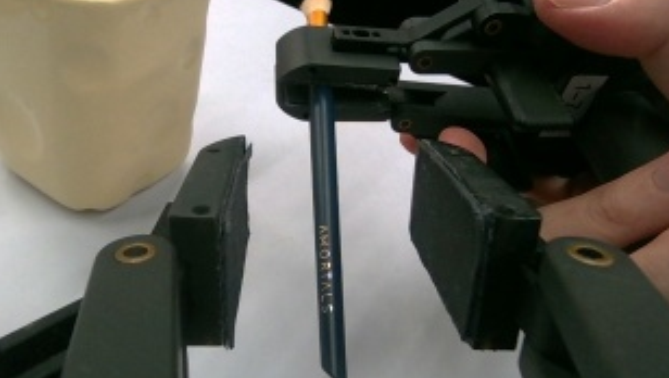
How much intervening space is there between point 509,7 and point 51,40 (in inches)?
6.26

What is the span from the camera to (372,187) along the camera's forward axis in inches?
12.18

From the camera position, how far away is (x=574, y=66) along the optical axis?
0.156 metres

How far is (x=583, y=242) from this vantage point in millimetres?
79

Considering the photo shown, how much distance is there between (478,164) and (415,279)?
0.559ft

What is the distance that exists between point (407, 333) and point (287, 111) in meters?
0.126

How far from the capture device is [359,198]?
0.973ft

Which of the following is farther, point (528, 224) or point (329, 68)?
point (329, 68)

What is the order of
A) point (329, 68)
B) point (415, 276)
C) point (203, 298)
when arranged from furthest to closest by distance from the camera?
point (415, 276), point (329, 68), point (203, 298)

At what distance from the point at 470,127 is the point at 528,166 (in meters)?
0.029

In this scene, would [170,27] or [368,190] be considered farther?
[368,190]

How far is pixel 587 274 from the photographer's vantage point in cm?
7.2

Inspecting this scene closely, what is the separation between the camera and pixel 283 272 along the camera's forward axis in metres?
0.235

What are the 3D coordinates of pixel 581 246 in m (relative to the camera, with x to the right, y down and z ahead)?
(0.038, 0.009, 0.078)

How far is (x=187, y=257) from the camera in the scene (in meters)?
0.076

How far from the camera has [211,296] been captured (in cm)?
7.8

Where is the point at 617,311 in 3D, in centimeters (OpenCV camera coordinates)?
(3.6, 1.6, 6.5)

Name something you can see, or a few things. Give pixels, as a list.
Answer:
- paintbrush [324,227]
